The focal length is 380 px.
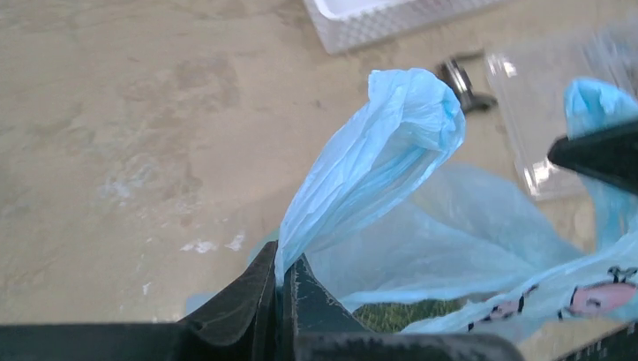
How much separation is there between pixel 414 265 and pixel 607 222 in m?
0.25

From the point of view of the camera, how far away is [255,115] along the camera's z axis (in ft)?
1.50

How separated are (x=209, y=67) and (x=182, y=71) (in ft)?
0.11

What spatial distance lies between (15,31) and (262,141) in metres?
0.35

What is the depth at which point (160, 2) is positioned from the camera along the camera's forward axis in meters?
0.49

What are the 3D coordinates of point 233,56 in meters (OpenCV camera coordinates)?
(-0.109, -0.157, 0.478)

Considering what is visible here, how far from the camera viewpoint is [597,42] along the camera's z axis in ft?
1.70

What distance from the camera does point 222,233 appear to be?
41.6cm

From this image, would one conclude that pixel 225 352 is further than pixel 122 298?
No

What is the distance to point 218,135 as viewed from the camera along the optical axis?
448 mm

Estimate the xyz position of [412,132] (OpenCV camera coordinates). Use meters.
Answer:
(0.035, -0.018, 0.145)

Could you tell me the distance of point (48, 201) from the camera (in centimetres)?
41.2

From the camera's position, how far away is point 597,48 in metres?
0.52

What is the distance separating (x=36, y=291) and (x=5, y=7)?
0.37 m

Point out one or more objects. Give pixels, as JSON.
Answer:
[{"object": "dull-green bumpy fruit", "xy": [411, 312]}]

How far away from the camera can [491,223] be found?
463mm

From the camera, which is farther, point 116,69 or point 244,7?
point 244,7

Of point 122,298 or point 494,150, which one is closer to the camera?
point 122,298
